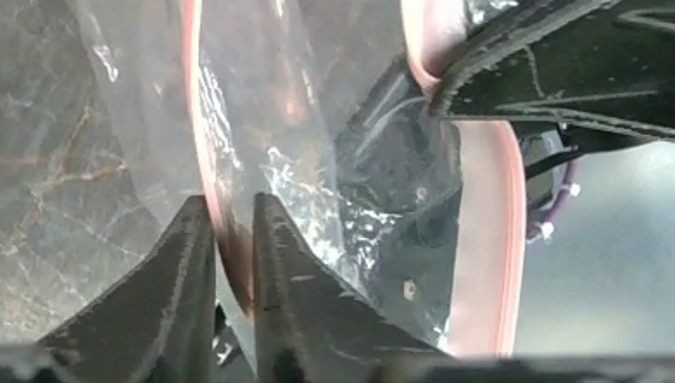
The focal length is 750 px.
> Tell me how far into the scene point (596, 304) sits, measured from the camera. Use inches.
around 21.5 in
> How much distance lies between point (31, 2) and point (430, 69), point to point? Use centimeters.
around 24.3 cm
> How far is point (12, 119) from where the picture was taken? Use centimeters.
around 30.2 cm
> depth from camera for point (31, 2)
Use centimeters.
around 31.5 cm
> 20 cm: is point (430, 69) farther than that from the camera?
no
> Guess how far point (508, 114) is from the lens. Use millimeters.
around 147 mm
